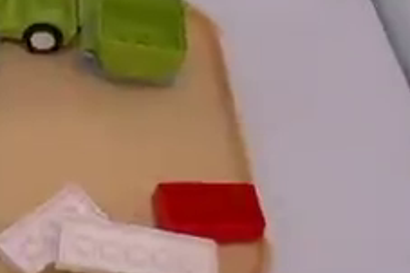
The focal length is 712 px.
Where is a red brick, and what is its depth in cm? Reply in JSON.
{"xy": [208, 210], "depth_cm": 43.6}
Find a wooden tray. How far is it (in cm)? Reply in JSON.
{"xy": [118, 143], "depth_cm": 48.3}
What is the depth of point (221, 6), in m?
0.61
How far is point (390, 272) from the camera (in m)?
0.46
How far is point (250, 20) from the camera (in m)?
0.61
